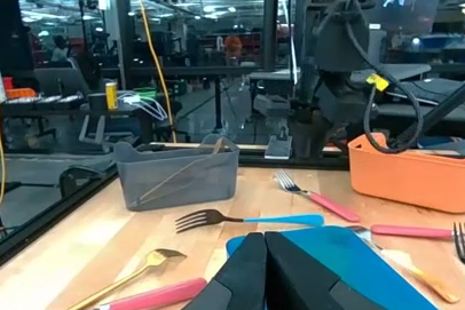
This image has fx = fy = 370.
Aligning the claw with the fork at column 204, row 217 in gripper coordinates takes 43 millimeters left and 171 millimeters down.
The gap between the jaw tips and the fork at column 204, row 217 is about 420 millimeters.
